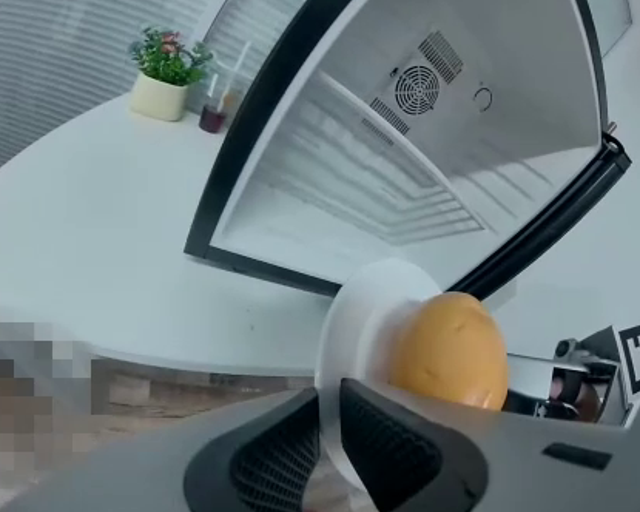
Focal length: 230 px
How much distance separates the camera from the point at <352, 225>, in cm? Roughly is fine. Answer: Measured from the camera, the point at <352, 225> is 43 cm away.
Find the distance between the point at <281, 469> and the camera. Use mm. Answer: The point at <281, 469> appears at a camera distance of 69 mm.
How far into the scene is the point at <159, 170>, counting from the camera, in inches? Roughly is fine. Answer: Measured from the camera, the point at <159, 170> is 12 in away.
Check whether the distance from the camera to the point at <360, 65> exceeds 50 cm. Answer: nope
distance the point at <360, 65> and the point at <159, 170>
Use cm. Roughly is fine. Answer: A string stretched from the point at <360, 65> to the point at <159, 170> would measure 34 cm.
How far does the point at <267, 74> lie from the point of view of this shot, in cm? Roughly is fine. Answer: Measured from the camera, the point at <267, 74> is 13 cm away.
